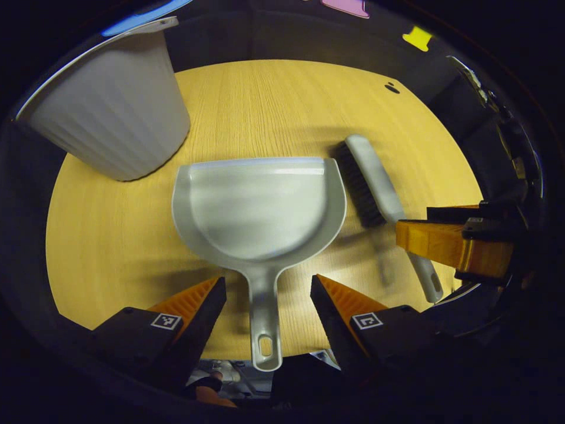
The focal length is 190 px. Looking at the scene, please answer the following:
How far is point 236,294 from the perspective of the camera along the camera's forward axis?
19.5 centimetres

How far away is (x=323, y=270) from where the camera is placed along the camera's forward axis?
0.707 feet

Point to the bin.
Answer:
(115, 118)

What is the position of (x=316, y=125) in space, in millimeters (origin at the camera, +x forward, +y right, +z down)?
(276, 59, -160)

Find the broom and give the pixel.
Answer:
(379, 188)

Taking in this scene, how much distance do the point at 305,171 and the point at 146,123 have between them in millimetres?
207

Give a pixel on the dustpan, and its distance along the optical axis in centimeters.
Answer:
(258,206), 22.4 centimeters

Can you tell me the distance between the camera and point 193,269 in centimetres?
19.7

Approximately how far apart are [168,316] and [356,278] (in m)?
0.215

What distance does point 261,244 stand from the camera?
0.212 meters

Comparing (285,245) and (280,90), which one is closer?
(285,245)

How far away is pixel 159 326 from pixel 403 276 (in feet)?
0.955

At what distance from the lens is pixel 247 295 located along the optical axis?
195mm

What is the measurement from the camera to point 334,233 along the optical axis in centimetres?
19.4

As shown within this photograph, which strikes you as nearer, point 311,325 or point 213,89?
point 311,325

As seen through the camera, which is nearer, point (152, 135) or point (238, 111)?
point (152, 135)

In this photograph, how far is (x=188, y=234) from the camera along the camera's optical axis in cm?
18.4

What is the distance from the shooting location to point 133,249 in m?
0.192

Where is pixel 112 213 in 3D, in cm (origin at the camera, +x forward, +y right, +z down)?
(20.2, -25.9, 0.1)

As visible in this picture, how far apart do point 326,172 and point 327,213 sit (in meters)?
0.062
